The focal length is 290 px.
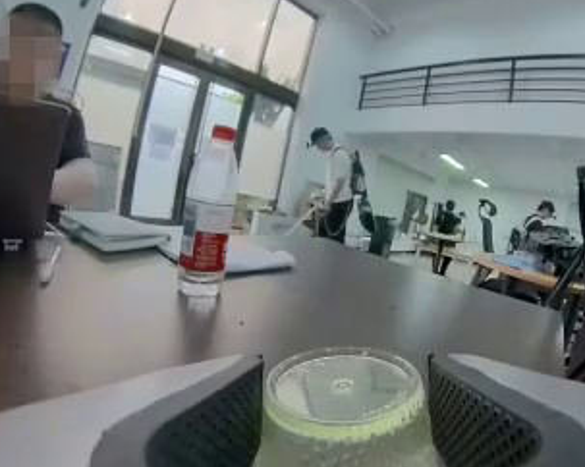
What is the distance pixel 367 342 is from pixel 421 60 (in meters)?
5.951

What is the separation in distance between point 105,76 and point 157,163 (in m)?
1.398

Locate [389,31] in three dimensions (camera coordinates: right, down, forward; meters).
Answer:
(1.959, -4.395, 5.268)

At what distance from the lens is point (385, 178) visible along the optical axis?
22.195 ft

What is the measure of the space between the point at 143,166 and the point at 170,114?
0.859 metres

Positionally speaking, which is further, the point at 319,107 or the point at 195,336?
the point at 319,107

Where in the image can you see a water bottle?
(205, 209)

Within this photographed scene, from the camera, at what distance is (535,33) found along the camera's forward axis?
3011mm

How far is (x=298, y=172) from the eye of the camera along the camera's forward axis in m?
5.305

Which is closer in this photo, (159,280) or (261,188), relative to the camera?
(159,280)

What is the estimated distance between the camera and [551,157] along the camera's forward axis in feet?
11.733

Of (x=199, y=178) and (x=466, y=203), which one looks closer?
(x=199, y=178)

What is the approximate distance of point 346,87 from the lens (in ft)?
18.221

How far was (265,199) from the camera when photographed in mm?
5273

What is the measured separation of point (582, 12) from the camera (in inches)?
94.16

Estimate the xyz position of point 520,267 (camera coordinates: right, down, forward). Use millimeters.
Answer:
(1072, 178, 1133)

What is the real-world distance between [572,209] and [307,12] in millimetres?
7169

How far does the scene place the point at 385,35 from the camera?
539.3 cm
